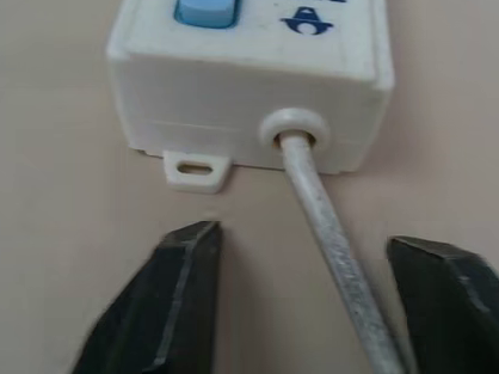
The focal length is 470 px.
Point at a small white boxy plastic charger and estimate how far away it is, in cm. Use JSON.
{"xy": [247, 40], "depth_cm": 9.7}
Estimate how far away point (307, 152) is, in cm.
10.8
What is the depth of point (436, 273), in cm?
8.0
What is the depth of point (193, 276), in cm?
7.7
